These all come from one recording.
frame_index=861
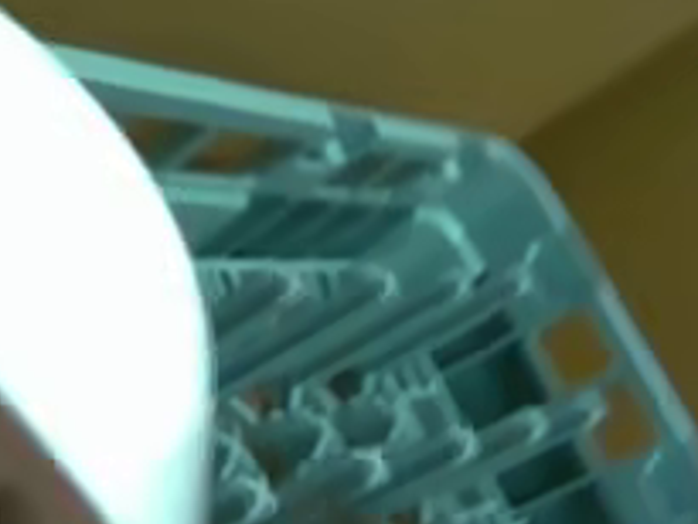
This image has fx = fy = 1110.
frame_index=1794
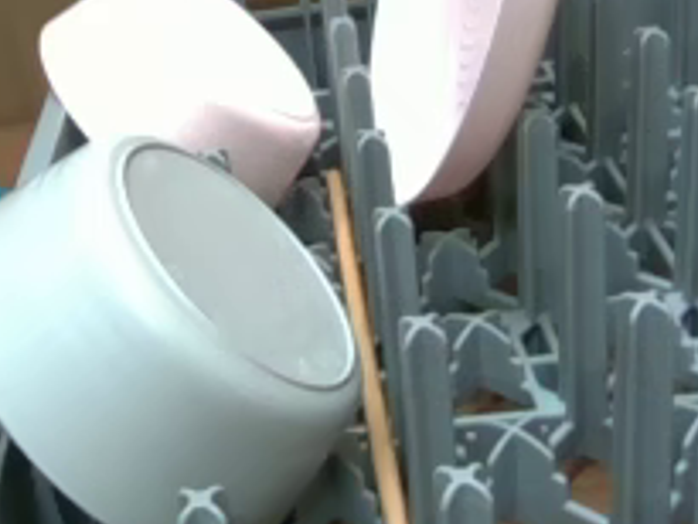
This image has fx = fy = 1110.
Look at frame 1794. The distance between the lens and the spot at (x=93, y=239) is 24.9 cm.
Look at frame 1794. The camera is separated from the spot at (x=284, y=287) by 29.6 cm.
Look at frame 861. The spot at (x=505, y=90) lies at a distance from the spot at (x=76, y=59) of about 31.5 cm.
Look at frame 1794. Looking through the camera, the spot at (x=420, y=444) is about 29.1 cm away.
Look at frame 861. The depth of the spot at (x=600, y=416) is 47.0 cm.
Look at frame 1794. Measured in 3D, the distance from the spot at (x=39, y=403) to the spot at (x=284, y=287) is 7.8 cm.
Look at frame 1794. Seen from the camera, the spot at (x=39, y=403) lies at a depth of 24.3 cm.
